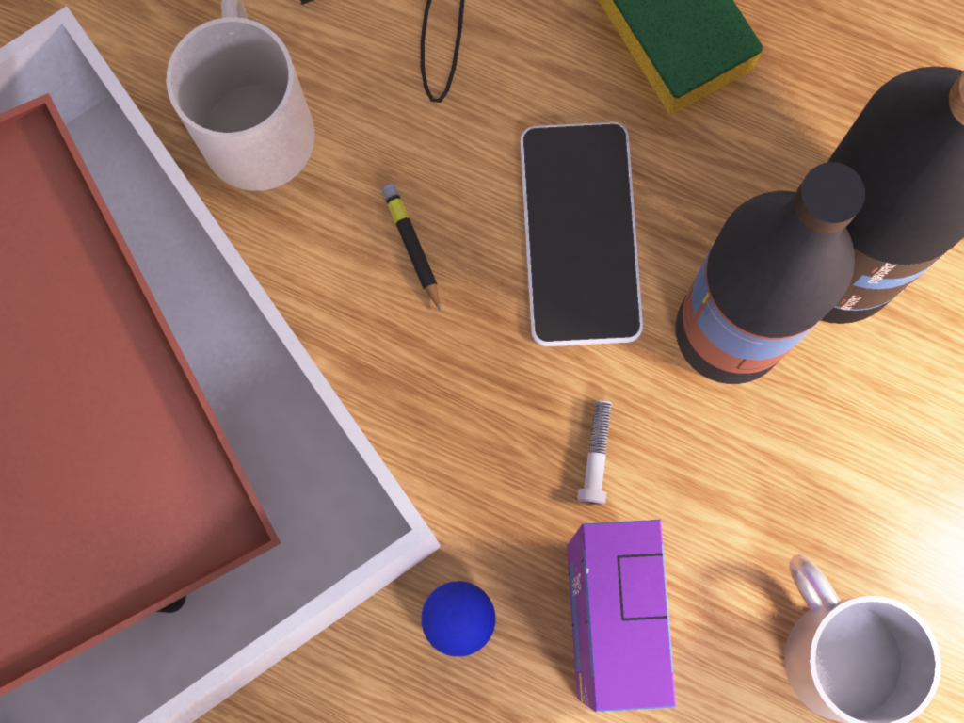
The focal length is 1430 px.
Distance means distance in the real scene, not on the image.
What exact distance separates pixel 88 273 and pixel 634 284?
35.7 centimetres

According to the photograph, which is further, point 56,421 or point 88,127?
point 88,127

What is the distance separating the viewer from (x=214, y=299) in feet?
3.202

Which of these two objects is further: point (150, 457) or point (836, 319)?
point (836, 319)

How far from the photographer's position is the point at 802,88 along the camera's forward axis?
100.3cm

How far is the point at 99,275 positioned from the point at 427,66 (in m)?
0.286

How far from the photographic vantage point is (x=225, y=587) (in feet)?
3.079

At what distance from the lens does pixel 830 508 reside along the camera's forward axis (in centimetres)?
94.7

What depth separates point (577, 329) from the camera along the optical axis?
964 mm

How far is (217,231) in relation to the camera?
86.3 centimetres

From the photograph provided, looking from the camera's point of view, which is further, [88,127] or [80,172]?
[88,127]

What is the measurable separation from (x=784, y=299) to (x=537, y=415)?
24.3 cm

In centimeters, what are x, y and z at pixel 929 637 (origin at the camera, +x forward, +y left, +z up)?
(85.3, -26.6, -16.4)

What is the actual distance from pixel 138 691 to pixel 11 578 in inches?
5.04

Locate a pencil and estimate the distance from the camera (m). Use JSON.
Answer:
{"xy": [411, 242], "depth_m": 0.975}

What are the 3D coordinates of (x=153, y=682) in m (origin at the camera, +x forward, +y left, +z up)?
(0.927, 0.212, -0.208)

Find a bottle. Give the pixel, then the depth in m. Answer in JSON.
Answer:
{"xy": [771, 276], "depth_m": 0.753}

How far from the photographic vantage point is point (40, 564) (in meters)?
0.854

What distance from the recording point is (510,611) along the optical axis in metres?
0.936
